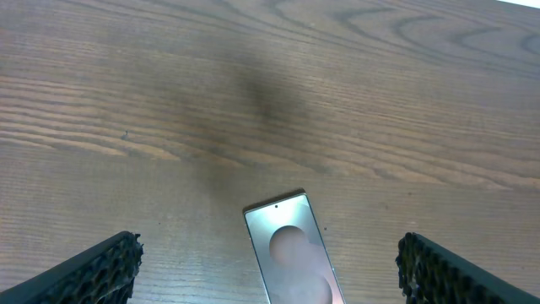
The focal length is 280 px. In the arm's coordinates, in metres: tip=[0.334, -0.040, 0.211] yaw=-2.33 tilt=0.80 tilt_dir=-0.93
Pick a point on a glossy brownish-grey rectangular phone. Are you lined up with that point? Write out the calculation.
Glossy brownish-grey rectangular phone: pixel (297, 269)
Going straight down, the gripper lands at: (236, 247)
Gap right in the picture ≈ 0.065 m
Gap up in the picture ≈ -0.022 m
Picture right, in the arm's axes = (cos(yaw), sin(yaw)) = (cos(-2.33), sin(-2.33)) = (-0.688, -0.725)
Picture up, in the arm's axes = (-sin(yaw), cos(yaw)) = (0.725, -0.688)
Move = gap right × picture right + gap up × picture up = 0.065 × (-0.688, -0.725) + (-0.022) × (0.725, -0.688) = (-0.061, -0.032) m
Target = tip + move = (0.334, -0.040) + (-0.061, -0.032) = (0.273, -0.072) m
Distance to move = √((-0.061)² + (-0.032)²) = 0.069 m
Lined up (within 0.02 m)? 0.069 ≥ 0.02, so no
